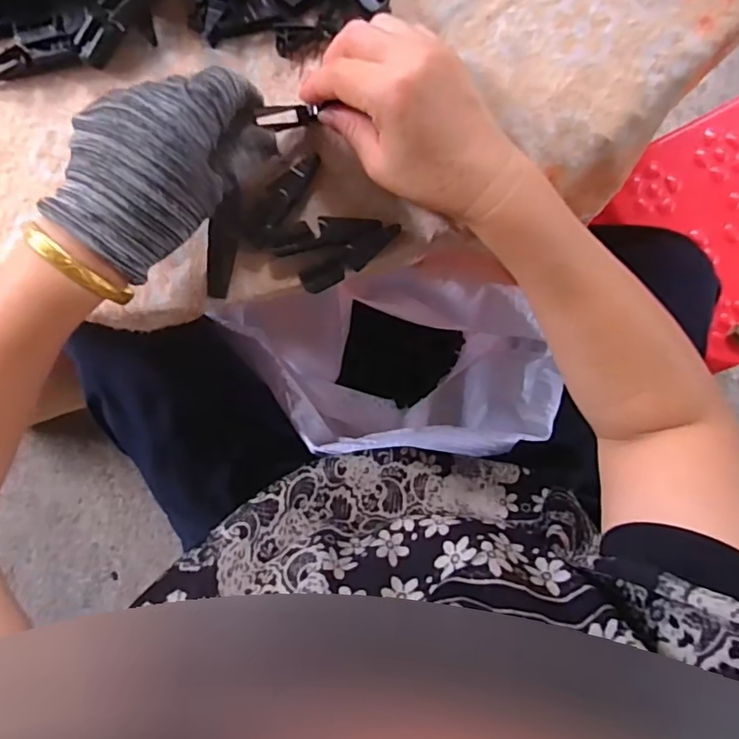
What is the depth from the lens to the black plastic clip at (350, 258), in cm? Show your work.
Opposite edges: (303, 288), (399, 226)
Real size parallel to the image plane ≈ 6.9 cm
Size in the image = √((399 − 303)² + (288 − 226)²) = 114 px
Focal length ≈ 550 px
Depth = focal length × real size / size in the image = 550 × 6.9 / 114 = 33.3 cm
